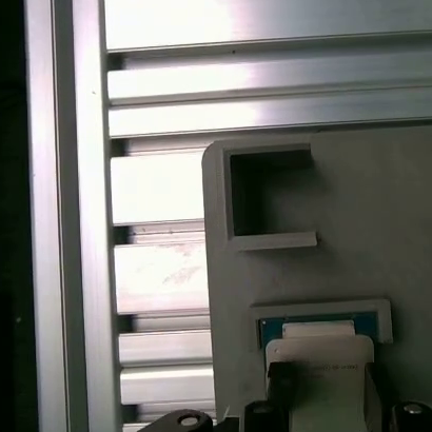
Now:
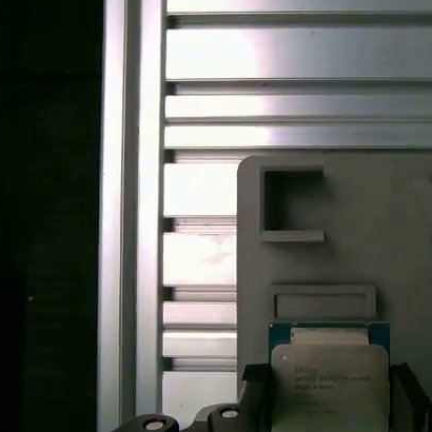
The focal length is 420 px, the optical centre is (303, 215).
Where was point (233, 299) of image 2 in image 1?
[206, 326]
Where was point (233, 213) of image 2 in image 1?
[200, 215]
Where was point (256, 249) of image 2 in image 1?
[231, 260]
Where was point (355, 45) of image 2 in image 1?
out of view
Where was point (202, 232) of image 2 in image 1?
[164, 242]
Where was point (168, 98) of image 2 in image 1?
[110, 74]
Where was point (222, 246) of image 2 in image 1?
[190, 258]
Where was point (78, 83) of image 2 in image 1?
hidden
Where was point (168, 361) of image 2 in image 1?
[128, 410]
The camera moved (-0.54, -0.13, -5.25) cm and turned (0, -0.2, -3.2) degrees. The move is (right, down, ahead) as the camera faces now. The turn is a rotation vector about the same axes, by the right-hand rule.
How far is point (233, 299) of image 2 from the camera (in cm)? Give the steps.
Match in image 1: (206, 326)
Lens distortion: small
Corrected for the turn = (206, 326) rotated by (0, 0.2, 3.2) degrees = (202, 320)
Parallax in x = 202 - 233 = -31 px
Pixels from centre = 202 - 303 = -101 px
Depth = (focal length · move right - pixels from centre · move ahead) / parallax = (420 · (-0.54) - (-101) · (-5.25)) / (-31) = (-226.8 - 530.25) / (-31) = -757.05 / (-31) = 24.4 cm
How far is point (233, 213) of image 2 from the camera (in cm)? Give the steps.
Match in image 1: (200, 215)
Lens distortion: small
Corrected for the turn = (200, 215) rotated by (0, 0.2, 3.2) degrees = (202, 209)
Parallax in x = 202 - 233 = -31 px
Pixels from centre = 202 - 303 = -101 px
Depth = (focal length · move right - pixels from centre · move ahead) / parallax = (420 · (-0.54) - (-101) · (-5.25)) / (-31) = (-226.8 - 530.25) / (-31) = -757.05 / (-31) = 24.4 cm
